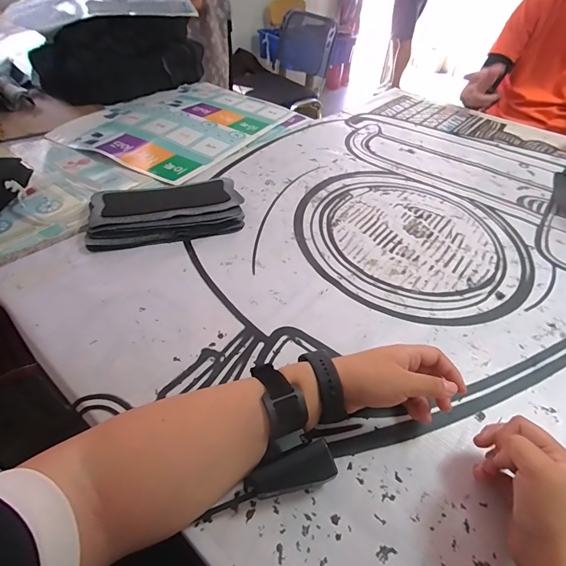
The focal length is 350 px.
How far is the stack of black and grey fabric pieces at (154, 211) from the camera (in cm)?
56.0
